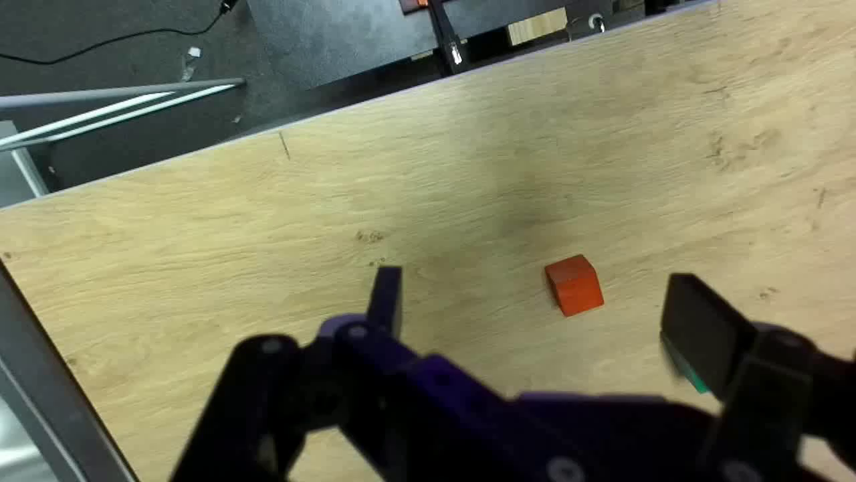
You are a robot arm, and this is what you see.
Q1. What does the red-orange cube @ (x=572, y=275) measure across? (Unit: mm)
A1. Somewhere near 41 mm.

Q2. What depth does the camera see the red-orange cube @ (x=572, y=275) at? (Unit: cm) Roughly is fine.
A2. Looks like 45 cm.

